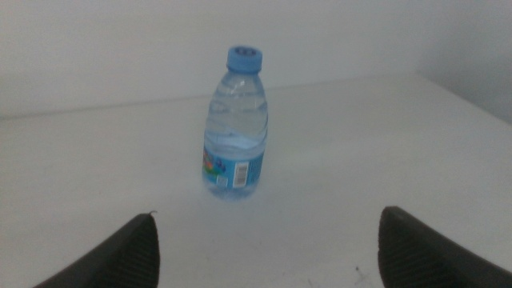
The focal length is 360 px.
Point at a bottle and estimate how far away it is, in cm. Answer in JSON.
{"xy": [234, 124], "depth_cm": 33.3}
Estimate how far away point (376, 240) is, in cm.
38.0
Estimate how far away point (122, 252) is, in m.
0.091
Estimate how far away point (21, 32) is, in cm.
42.4
